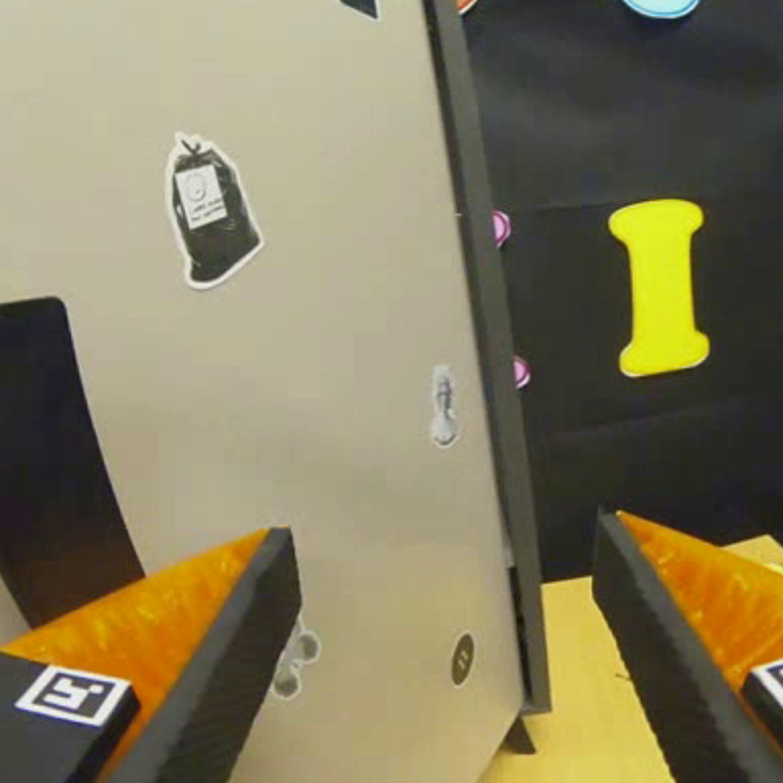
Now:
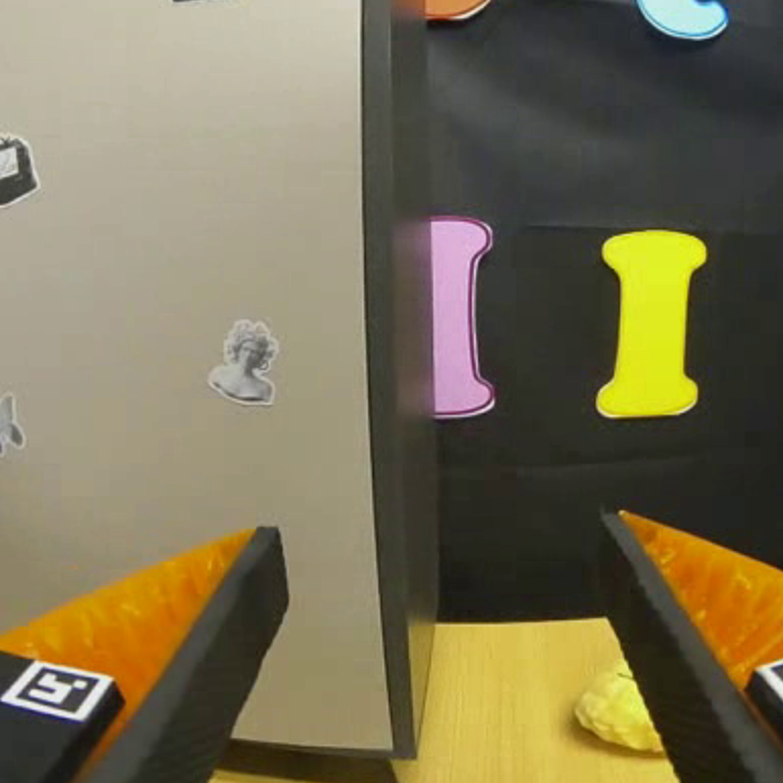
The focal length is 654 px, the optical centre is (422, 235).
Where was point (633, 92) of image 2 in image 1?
[618, 72]
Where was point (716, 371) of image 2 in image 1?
[723, 323]
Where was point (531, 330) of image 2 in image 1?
[551, 305]
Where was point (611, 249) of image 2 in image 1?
[616, 222]
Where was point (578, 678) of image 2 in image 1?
hidden
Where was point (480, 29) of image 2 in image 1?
[471, 26]
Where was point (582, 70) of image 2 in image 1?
[566, 51]
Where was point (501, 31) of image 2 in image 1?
[489, 26]
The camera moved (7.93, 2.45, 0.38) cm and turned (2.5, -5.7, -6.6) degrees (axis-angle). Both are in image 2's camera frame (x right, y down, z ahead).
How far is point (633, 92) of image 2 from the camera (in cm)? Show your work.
Same point in image 1: (618, 72)
Lens distortion: too large to triangulate
Depth by eye ≈ 68.1 cm
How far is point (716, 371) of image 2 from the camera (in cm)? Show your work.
Same point in image 1: (723, 323)
Lens distortion: too large to triangulate
Depth by eye ≈ 64.9 cm
